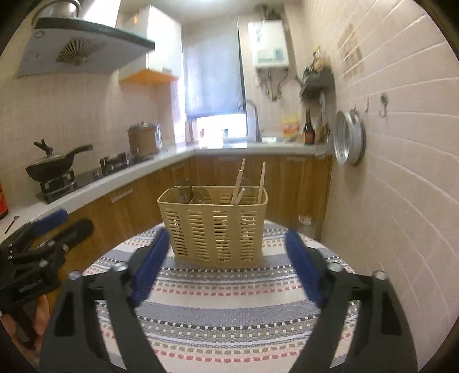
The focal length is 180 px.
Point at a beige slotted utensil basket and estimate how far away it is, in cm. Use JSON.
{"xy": [213, 226], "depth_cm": 28.5}
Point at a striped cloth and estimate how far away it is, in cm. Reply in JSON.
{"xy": [230, 303], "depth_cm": 24.4}
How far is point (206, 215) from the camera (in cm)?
27.8
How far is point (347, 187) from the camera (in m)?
0.778
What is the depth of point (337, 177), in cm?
94.8
